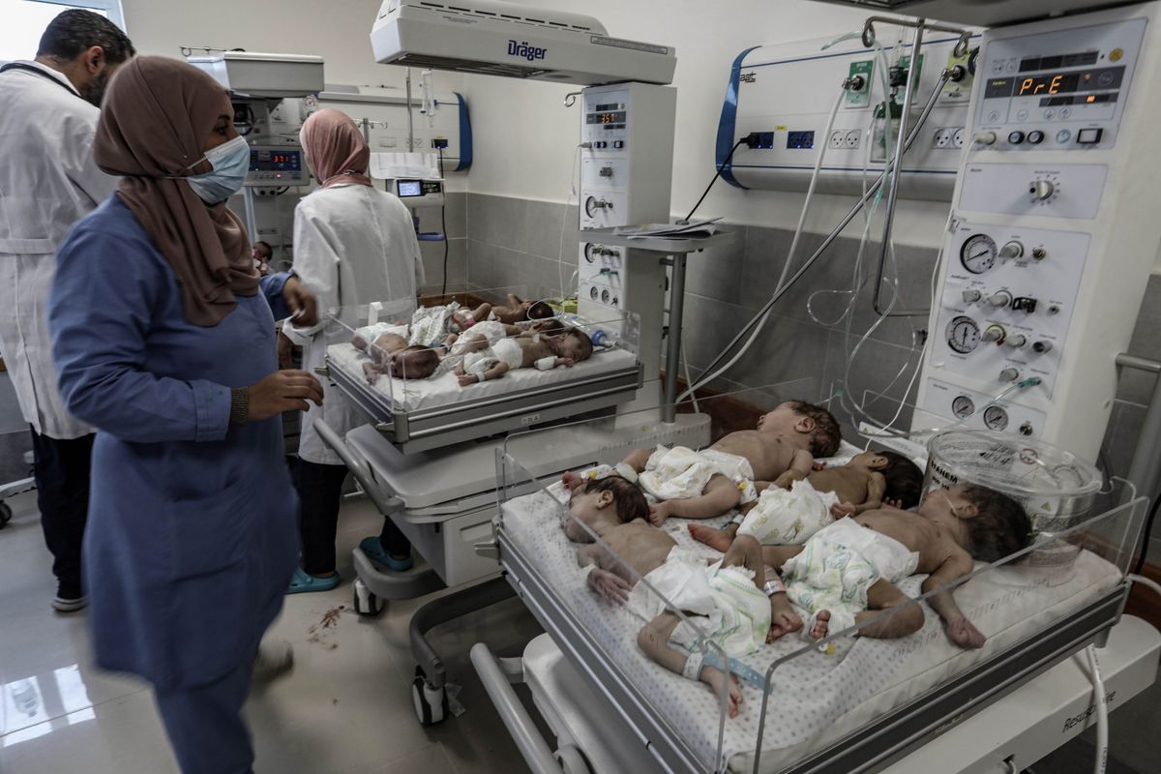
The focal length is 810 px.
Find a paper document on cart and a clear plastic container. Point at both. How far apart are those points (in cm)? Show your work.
Paper document on cart: pixel (671, 230), depth: about 222.1 cm
Clear plastic container: pixel (1021, 479), depth: about 161.3 cm
Difference across the image: about 88.2 cm
Depth difference = 222.1 - 161.3 = 60.8 cm
Distance = sqrt(difference across the image^2 + depth difference^2) = sqrt(88.2^2 + 60.8^2) = 107.1 cm
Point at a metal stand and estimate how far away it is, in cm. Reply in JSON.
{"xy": [674, 288], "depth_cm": 229.4}
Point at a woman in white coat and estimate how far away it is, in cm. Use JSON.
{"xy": [342, 275], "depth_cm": 256.0}
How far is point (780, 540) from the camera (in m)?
1.518
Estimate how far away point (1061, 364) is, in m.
1.561
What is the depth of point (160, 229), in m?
1.477
